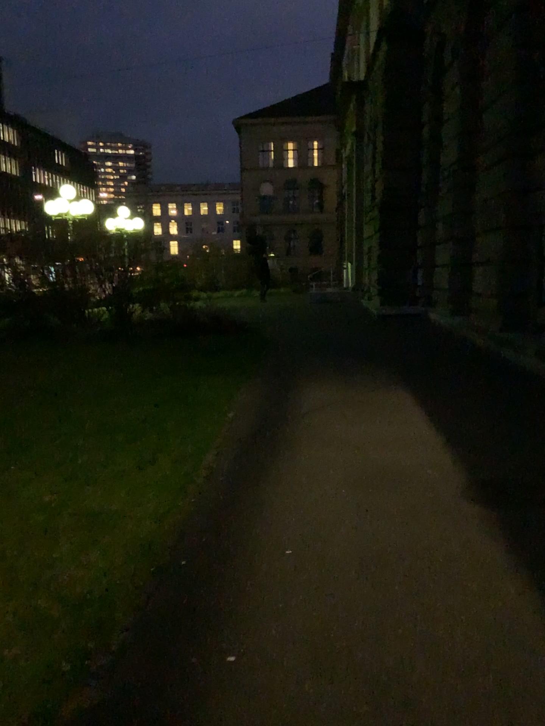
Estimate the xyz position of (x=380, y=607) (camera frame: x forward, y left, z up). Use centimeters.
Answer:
(255, -46, -107)

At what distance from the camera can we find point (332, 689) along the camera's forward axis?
2.09 metres

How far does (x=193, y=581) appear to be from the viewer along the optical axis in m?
2.82

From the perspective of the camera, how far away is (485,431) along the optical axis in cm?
491

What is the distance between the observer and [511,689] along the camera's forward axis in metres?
2.06

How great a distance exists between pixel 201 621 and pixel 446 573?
1145 millimetres

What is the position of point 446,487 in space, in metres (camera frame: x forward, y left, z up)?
(3.81, -1.10, -0.84)

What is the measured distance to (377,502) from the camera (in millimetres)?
3637

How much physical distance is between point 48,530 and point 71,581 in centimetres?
59

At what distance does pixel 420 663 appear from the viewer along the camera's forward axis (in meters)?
2.20

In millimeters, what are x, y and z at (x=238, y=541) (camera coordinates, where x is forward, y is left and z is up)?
(3207, 175, -995)

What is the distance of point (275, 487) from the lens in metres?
3.94

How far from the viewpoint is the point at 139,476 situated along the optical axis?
4137mm

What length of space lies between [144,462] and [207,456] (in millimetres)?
473

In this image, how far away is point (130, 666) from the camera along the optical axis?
2.24 meters

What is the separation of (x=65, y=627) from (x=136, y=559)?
0.60m
